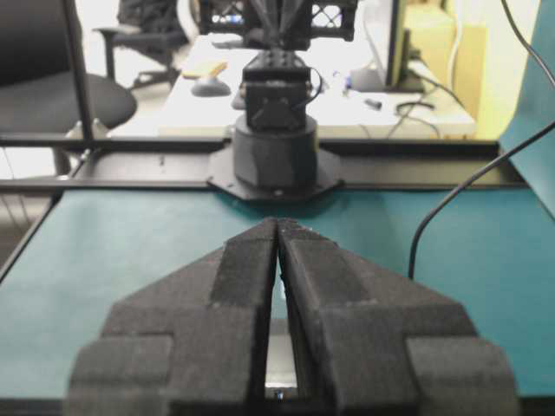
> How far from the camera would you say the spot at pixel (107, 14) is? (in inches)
107.0 in
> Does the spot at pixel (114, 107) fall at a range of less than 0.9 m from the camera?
No
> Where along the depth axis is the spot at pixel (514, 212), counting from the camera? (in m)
0.675 m
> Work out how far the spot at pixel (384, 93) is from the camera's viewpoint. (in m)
1.217 m
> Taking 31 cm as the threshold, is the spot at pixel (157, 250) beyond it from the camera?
Yes
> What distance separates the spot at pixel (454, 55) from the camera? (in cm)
175.6 cm
